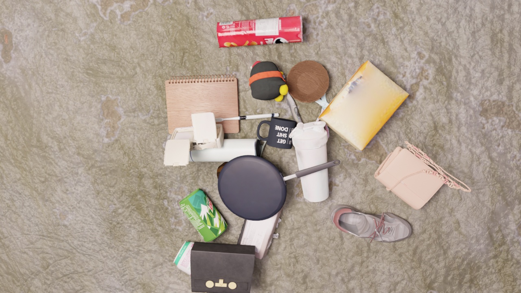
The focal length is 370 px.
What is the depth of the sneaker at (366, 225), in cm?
105.4
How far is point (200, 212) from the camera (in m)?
1.067
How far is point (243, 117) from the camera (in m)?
1.060
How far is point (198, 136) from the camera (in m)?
0.933
